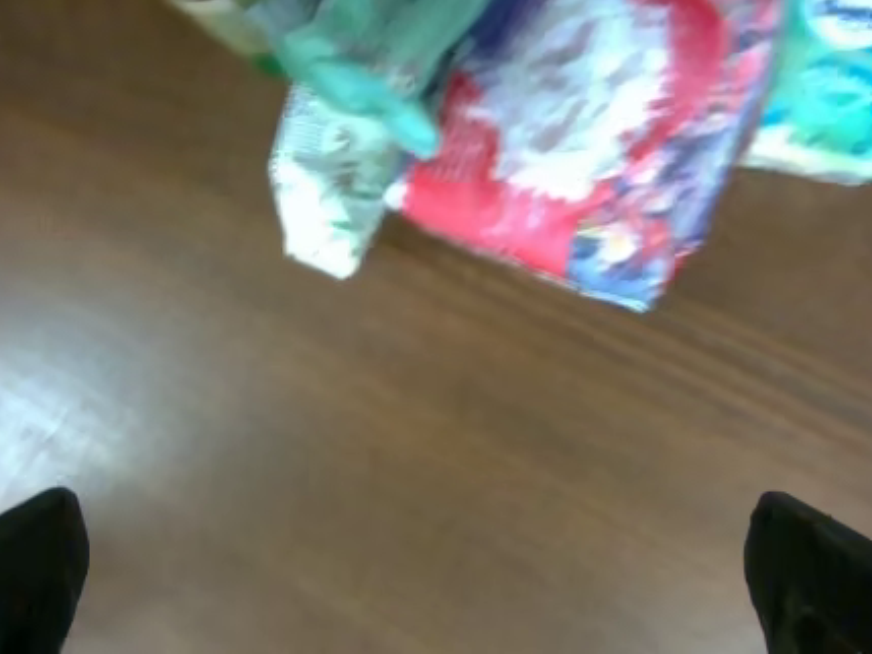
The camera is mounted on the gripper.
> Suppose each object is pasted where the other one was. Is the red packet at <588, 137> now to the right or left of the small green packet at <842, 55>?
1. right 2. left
1
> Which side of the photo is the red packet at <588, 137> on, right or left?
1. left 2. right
2
